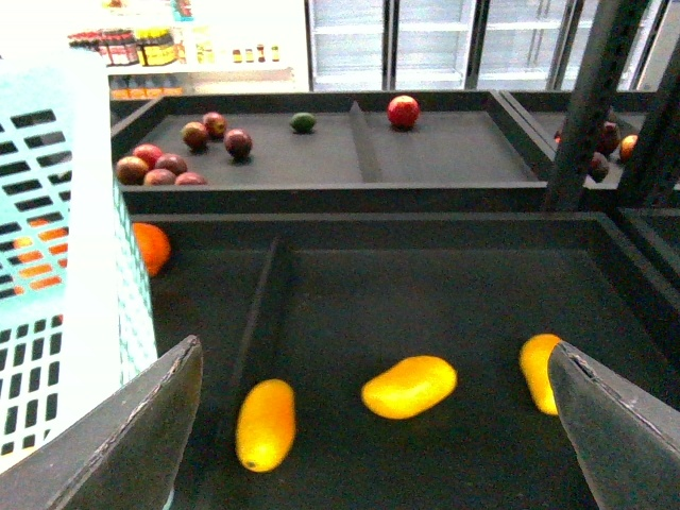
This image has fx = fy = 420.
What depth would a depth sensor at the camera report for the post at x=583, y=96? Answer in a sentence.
The depth is 679 millimetres.
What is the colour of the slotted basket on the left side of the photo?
The slotted basket is white with a pale green tint.
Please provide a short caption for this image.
Sparsely stocked fruit display in a shop
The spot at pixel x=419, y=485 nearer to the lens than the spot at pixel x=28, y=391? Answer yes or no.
no
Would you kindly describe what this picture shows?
The picture shows dark produce bins holding a few scattered fruits, with a pale slotted basket on the left, gripper fingers at the lower edges, and shelves of bottles and jars in the background.
